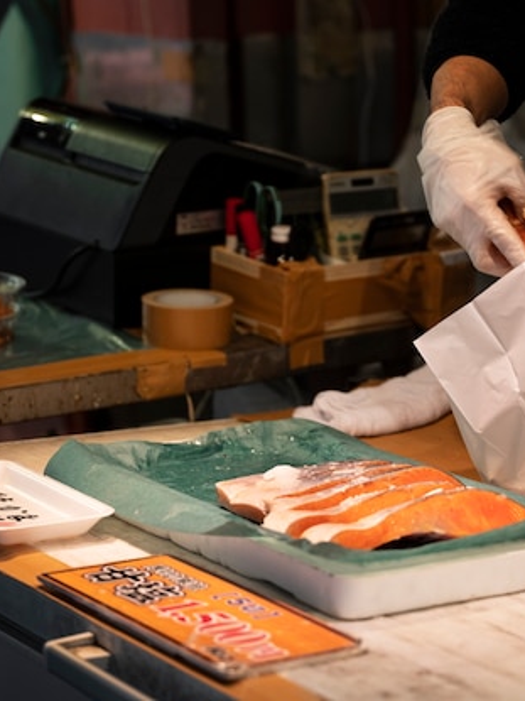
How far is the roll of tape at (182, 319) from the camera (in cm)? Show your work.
Endpoints: (142, 319), (232, 319)
Physical size ≈ 17.8 cm
Apparent size = 232 - 142 = 90 px
Focal length ≈ 1690 px
Distance = focal length × physical size / apparent size = 1690 × 17.8 / 90 = 334.2 cm
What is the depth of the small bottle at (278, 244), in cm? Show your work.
Endpoints: (282, 223), (274, 265)
Physical size ≈ 8.4 cm
Apparent size = √((282 - 274)² + (265 - 223)²) = 43 px
Distance = focal length × physical size / apparent size = 1690 × 8.4 / 43 = 330.1 cm
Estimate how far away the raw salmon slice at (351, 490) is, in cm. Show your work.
Endpoints: (268, 506), (443, 472)
Physical size ≈ 23.7 cm
Apparent size = √((443 - 268)² + (506 - 472)²) = 178 px
Distance = focal length × physical size / apparent size = 1690 × 23.7 / 178 = 225.0 cm
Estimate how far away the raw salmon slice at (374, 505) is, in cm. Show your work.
Endpoints: (264, 527), (461, 485)
Physical size ≈ 25.9 cm
Apparent size = √((461 - 264)² + (527 - 485)²) = 201 px
Distance = focal length × physical size / apparent size = 1690 × 25.9 / 201 = 217.8 cm
